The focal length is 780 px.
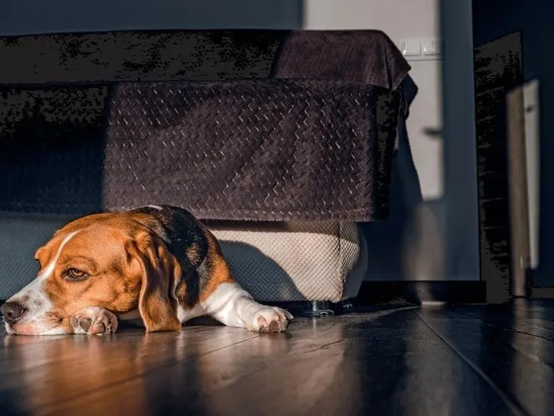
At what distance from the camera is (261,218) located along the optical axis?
2244mm

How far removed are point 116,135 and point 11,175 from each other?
36cm

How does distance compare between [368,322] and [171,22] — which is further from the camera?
[171,22]

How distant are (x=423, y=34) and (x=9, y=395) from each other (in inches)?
142

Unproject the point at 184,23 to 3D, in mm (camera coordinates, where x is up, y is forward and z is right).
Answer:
(1039, 4389, -518)

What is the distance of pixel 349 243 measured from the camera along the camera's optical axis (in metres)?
2.42

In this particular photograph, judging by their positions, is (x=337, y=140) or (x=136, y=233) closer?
(x=136, y=233)

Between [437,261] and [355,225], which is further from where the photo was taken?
[437,261]

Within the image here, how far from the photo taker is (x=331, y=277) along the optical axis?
238cm

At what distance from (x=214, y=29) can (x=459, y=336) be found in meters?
2.77

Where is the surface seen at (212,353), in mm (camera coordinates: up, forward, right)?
(-224, 1204, -100)

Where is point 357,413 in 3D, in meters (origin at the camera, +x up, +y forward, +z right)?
(-0.17, 0.66, 0.07)

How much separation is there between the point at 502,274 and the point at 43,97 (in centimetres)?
249

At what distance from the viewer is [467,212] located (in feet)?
12.8

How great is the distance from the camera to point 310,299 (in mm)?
2387

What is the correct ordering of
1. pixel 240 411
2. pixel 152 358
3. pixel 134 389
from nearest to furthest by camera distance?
pixel 240 411 → pixel 134 389 → pixel 152 358

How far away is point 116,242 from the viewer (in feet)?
5.61

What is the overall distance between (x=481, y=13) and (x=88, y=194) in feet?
8.80

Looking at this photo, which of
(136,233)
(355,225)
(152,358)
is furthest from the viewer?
(355,225)

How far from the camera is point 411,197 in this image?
3861 millimetres

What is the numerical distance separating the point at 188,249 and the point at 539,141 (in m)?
3.87

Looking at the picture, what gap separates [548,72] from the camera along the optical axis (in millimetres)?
5251

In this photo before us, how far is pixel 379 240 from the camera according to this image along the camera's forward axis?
385 centimetres
